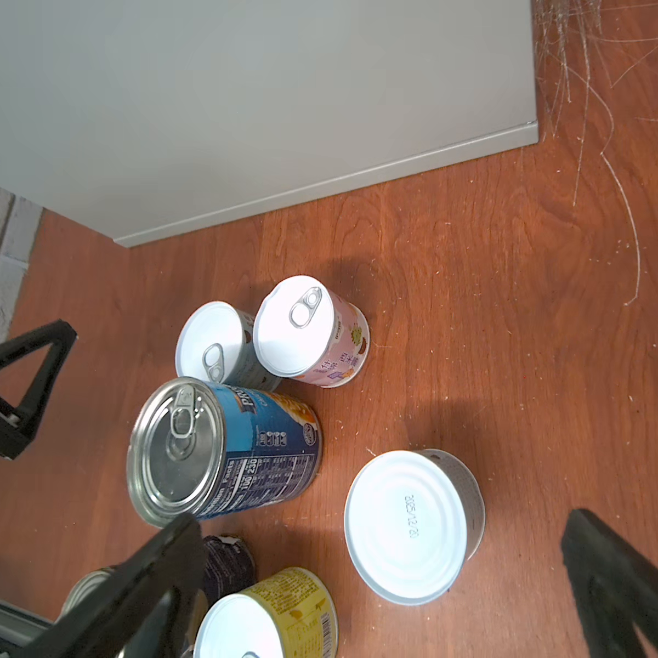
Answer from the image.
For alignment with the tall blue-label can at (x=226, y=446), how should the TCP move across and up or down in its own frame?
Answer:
Shift 9 centimetres left and 8 centimetres down.
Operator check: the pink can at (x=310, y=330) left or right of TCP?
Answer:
Left, no doubt.
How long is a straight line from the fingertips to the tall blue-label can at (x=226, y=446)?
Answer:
Close to 16 centimetres.
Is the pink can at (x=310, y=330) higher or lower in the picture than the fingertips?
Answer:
In the picture, the pink can at (x=310, y=330) appears higher than the fingertips.
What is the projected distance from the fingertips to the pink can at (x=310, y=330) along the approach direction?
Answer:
Around 18 centimetres forward.
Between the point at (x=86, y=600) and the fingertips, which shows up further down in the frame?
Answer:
In the frame, the point at (x=86, y=600) appears further down.
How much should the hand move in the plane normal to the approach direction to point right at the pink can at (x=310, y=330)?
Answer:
It's 5 centimetres left and 4 centimetres down in the gripper's frame.
